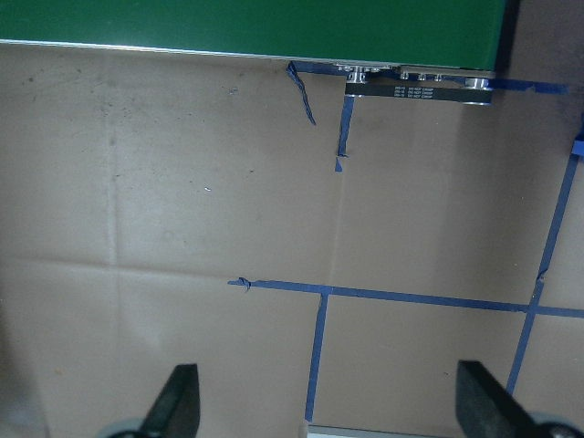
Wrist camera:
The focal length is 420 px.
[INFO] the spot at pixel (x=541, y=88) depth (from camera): 0.420 m
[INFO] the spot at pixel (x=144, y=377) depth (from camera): 0.538 m
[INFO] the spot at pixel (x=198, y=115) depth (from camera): 0.443 m
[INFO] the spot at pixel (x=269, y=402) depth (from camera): 0.541 m
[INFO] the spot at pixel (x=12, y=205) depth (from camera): 0.480 m
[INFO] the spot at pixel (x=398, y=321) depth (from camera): 0.500 m
